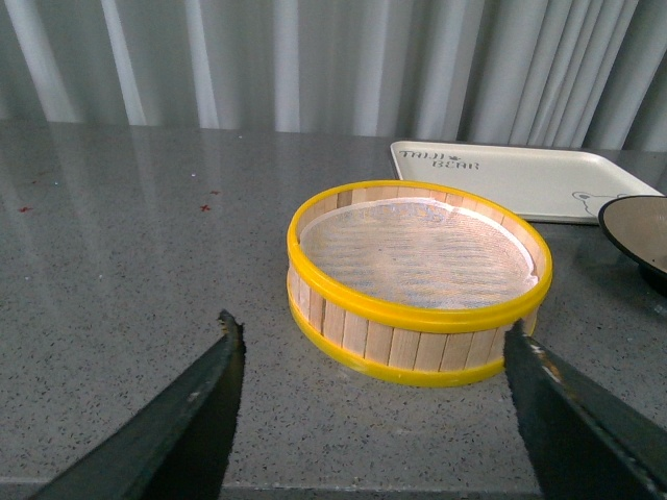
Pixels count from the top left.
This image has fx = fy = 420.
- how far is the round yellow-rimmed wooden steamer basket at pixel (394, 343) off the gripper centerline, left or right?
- Right by 3.3 cm.
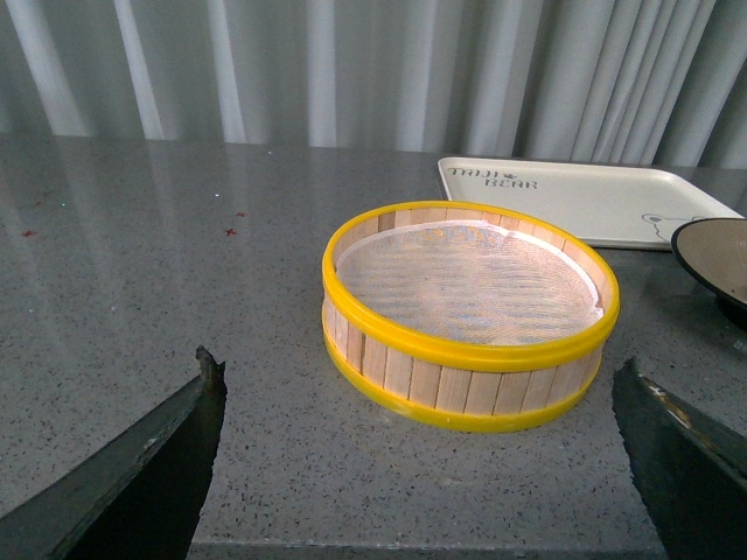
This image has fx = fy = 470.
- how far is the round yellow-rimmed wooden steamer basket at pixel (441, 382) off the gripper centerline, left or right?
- Right by 3.3 cm.
